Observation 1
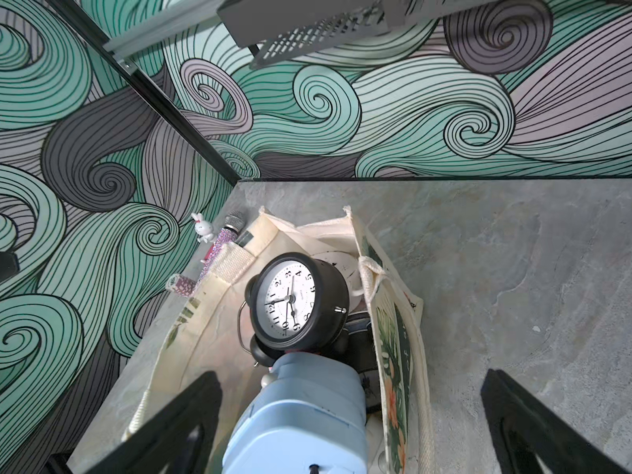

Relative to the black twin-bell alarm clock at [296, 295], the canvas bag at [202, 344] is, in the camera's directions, 10.7 cm left, 5.6 cm down and 3.6 cm forward.
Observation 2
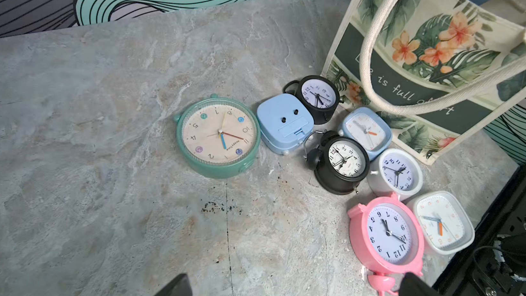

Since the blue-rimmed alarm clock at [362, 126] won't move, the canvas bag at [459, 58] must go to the left in the image to meet it.
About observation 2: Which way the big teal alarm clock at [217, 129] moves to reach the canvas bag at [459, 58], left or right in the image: right.
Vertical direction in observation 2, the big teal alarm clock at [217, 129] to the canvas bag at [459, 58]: up.
